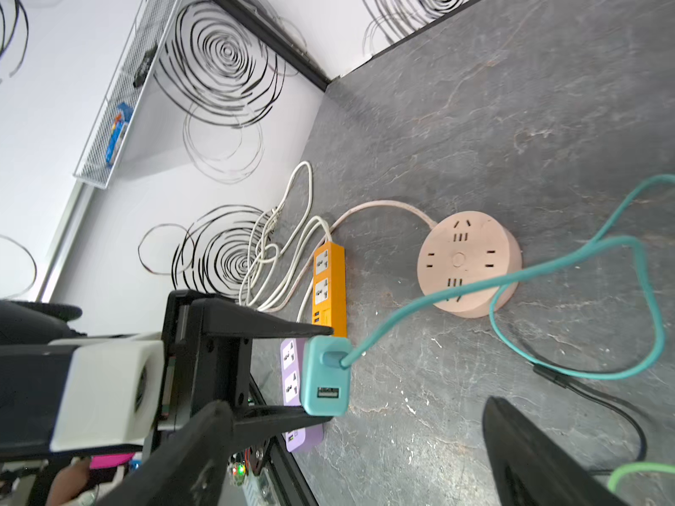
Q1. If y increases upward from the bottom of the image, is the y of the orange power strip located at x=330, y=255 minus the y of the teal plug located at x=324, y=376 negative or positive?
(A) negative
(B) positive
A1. (B)

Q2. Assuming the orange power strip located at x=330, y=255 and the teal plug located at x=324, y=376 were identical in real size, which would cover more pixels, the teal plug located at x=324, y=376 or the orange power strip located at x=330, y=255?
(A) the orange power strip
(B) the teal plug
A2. (B)

